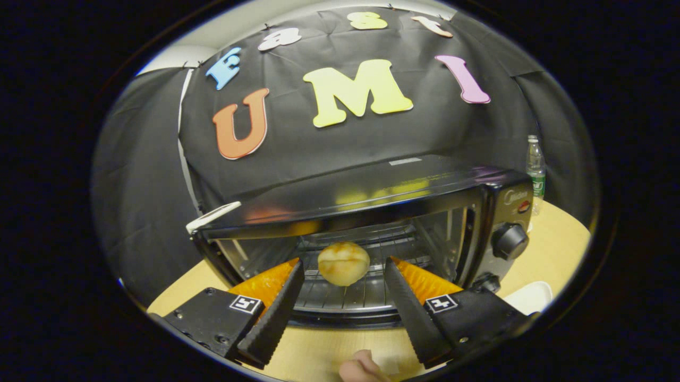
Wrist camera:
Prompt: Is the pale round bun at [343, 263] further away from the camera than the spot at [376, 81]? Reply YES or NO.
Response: NO

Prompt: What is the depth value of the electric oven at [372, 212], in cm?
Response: 11 centimeters

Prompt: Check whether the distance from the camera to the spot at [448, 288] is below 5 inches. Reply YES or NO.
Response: YES

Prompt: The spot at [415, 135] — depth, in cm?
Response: 49 centimeters

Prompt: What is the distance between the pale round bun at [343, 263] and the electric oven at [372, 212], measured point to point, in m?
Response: 0.13 meters

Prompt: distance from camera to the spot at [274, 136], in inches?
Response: 21 inches

